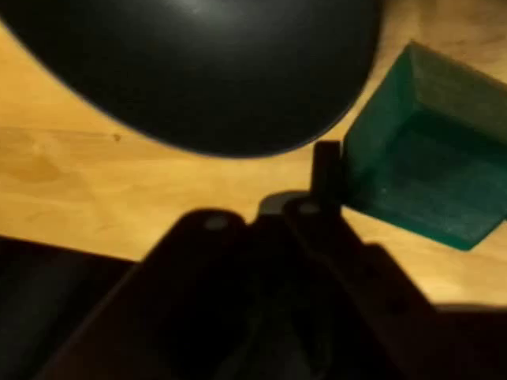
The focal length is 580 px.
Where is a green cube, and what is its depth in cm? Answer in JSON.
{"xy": [450, 158], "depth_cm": 13.2}
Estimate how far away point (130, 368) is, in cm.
8.0
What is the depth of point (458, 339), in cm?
7.7
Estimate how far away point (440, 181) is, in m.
0.137
